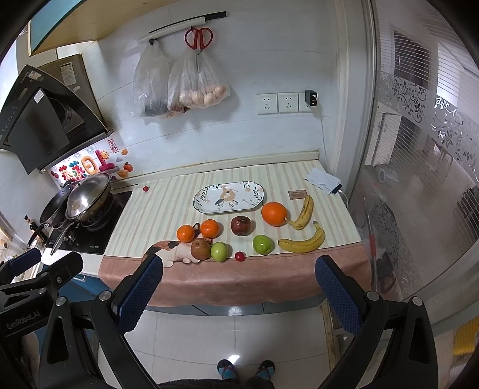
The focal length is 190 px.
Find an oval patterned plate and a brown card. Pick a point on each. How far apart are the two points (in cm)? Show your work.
Oval patterned plate: pixel (245, 195), depth ≈ 73.0 cm
Brown card: pixel (295, 195), depth ≈ 69.8 cm
Gap in the image plane ≈ 19.4 cm
Depth gap = 73.0 - 69.8 = 3.2 cm
Total distance = √(gap in the image plane² + depth gap²) = √(19.4² + 3.2²) = 19.7 cm
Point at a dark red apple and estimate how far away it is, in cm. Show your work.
Location: (240, 223)
Edge pixels: (230, 225), (251, 225)
Apparent size = 251 - 230 = 21 px
True size ≈ 6.3 cm
Depth = focal length × true size / apparent size = 190 × 6.3 / 21 = 57.0 cm
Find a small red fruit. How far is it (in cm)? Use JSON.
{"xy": [240, 257], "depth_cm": 53.0}
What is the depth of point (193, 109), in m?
0.682
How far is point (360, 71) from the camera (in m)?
0.408
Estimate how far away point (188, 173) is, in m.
0.902
